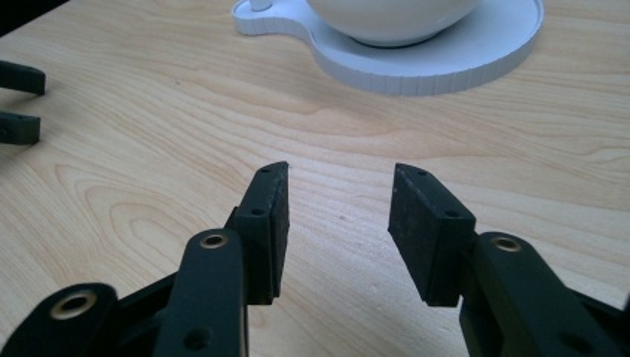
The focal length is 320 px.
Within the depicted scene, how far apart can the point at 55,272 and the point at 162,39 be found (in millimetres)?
246

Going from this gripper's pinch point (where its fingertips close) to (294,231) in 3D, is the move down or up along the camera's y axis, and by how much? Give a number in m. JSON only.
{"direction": "down", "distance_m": 0.020}

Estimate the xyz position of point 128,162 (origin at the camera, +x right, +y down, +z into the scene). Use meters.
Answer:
(-0.127, -0.010, 0.219)

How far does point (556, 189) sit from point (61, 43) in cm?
48.2

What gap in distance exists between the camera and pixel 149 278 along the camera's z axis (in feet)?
0.534

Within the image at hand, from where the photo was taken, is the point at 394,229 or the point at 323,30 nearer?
the point at 394,229

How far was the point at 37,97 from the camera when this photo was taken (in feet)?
0.973

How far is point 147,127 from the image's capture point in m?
0.240

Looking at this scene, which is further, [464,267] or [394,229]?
[394,229]

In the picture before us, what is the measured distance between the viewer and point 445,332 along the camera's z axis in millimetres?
125

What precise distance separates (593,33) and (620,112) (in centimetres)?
7.9

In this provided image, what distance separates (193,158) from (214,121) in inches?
1.37

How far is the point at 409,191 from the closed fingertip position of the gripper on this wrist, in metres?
0.028

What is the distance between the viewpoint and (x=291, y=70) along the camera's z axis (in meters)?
0.252

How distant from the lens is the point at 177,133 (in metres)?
0.229

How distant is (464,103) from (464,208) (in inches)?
5.63

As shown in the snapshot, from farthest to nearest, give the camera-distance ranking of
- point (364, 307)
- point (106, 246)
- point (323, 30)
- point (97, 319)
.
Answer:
1. point (323, 30)
2. point (106, 246)
3. point (364, 307)
4. point (97, 319)

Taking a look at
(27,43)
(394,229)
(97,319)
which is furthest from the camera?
(27,43)

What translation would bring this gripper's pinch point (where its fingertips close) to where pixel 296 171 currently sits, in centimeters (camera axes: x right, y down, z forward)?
(-1.9, -1.0, 7.5)

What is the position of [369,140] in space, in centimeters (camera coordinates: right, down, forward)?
(3.3, -2.2, 19.2)

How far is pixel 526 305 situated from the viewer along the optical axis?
0.173ft

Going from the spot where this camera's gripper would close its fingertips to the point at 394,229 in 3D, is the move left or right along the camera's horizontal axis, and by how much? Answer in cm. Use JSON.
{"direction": "right", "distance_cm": 1.8}

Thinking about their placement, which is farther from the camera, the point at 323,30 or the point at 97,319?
the point at 323,30

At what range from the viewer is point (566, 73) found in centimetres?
19.8

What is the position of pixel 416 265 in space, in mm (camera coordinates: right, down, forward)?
(27, 23, 86)

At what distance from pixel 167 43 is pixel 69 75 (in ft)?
0.326

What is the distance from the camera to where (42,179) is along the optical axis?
0.737 ft
